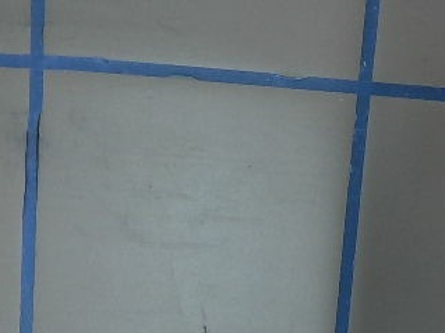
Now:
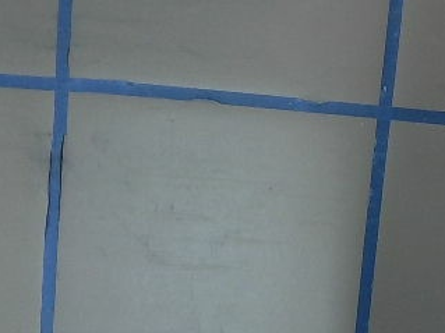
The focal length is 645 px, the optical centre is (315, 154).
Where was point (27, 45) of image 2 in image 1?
[1, 22]
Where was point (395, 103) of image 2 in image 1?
[375, 78]
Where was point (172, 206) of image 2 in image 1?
[150, 185]
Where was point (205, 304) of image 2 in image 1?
[186, 283]
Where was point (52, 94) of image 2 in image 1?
[27, 71]
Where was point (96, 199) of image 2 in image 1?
[74, 178]
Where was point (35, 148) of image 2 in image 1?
[11, 126]
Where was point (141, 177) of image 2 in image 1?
[119, 155]
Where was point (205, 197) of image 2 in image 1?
[184, 175]
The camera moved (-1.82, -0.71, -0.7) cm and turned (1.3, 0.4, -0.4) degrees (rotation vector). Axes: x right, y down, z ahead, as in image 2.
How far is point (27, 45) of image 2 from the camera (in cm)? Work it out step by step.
In image 1: (1, 22)
Lens distortion: small
Corrected for the turn = (1, 22) rotated by (-1.3, -0.4, 0.4) degrees = (-2, 35)
Parallax in x = -2 - 27 = -29 px
Pixels from centre = -2 - 315 = -317 px
Depth = (focal length * move right - pixels from centre * move ahead) / parallax = (645 * (-1.82) - (-317) * (-0.7)) / (-29) = (-1173.9 - 221.9) / (-29) = -1395.8 / (-29) = 48.1 cm
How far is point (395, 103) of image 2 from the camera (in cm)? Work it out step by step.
In image 1: (375, 78)
Lens distortion: small
Corrected for the turn = (375, 78) rotated by (-1.3, -0.4, 0.4) degrees = (371, 93)
Parallax in x = 371 - 395 = -24 px
Pixels from centre = 371 - 315 = 56 px
Depth = (focal length * move right - pixels from centre * move ahead) / parallax = (645 * (-1.82) - 56 * (-0.7)) / (-24) = (-1173.9 - (-39.2)) / (-24) = -1134.7 / (-24) = 47.3 cm
